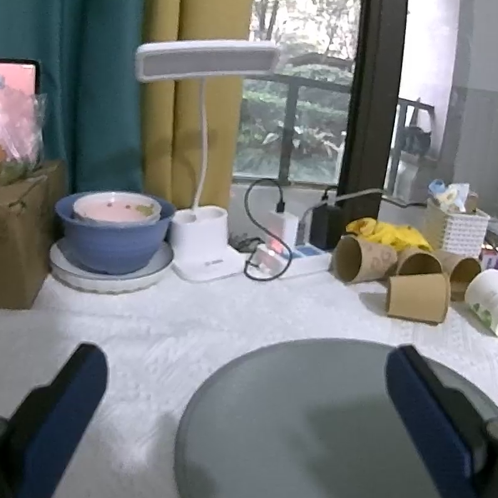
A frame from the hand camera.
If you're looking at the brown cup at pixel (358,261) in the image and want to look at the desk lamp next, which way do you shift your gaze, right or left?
left
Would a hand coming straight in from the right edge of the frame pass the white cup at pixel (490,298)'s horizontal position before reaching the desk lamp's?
yes
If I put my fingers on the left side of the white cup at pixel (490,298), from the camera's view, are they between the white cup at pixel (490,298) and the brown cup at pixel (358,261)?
yes
